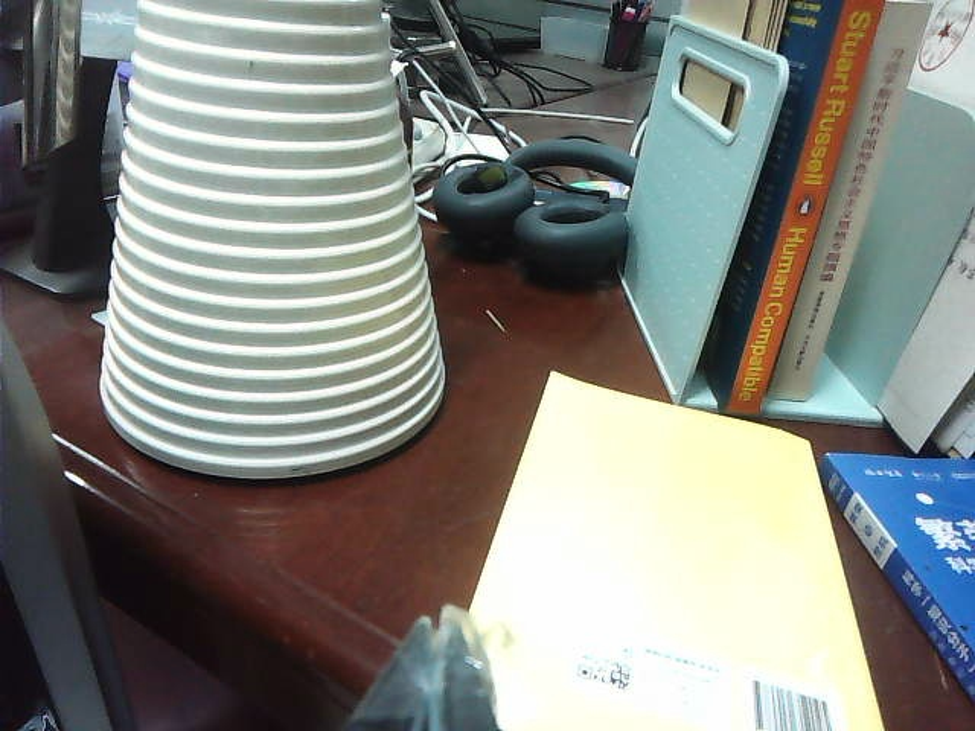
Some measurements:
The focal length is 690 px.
To tow the yellow paperback toward the nearer side edge of the picture, do you pull it right?
Options: yes | no
=> yes
Numbering the items starting from the image's right edge, which gets number 1, the tall white ribbed cone or the orange-spined book?
Options: the tall white ribbed cone | the orange-spined book
=> the orange-spined book
Is the gripper's horizontal pixel coordinate smaller or larger than the yellow paperback's, when x is measured from the left edge of the camera image?
Options: smaller | larger
=> smaller
To tow the orange-spined book farther from the tall white ribbed cone, which way should the robot drag it, right or left?
Options: right | left
=> right
Rejecting the object shown higher in the frame, which of the orange-spined book or the yellow paperback would be chosen?
Options: the orange-spined book | the yellow paperback
=> the yellow paperback
